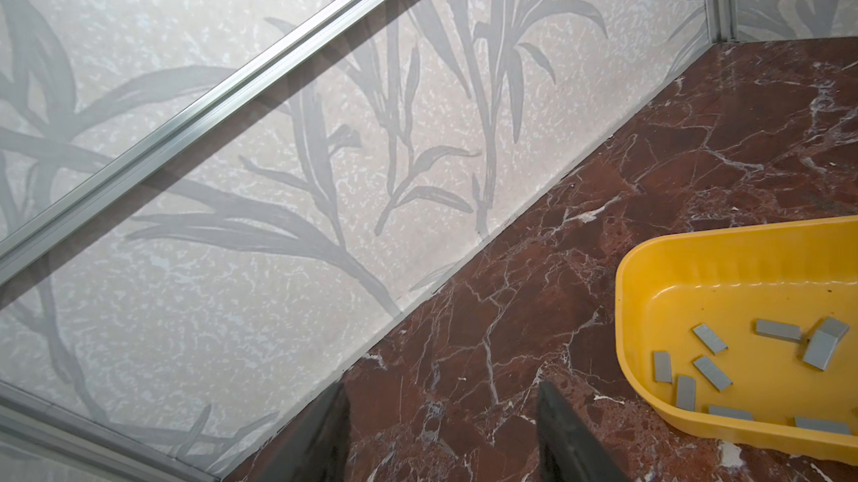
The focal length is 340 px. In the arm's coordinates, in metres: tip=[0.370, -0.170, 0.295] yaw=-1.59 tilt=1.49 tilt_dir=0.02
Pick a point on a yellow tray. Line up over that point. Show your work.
Yellow tray: at (795, 273)
Going straight down, the gripper lands: below the picture
Gap right in the picture ≈ 0.230 m
Gap up in the picture ≈ 0.175 m
Picture right, in the arm's axes = (cos(yaw), sin(yaw)) = (cos(-1.59), sin(-1.59)) = (-0.019, -1.000)
Picture up, in the arm's axes = (-sin(yaw), cos(yaw)) = (1.000, -0.019)
Move = gap right * picture right + gap up * picture up = 0.230 * (-0.019, -1.000) + 0.175 * (1.000, -0.019) = (0.171, -0.233) m
Goal = tip + move = (0.370, -0.170) + (0.171, -0.233) = (0.541, -0.403) m
Distance to move = sqrt(0.171^2 + (-0.233)^2) = 0.289 m
Lined up to begin with (within 0.02 m)? 0.289 >= 0.02, so no
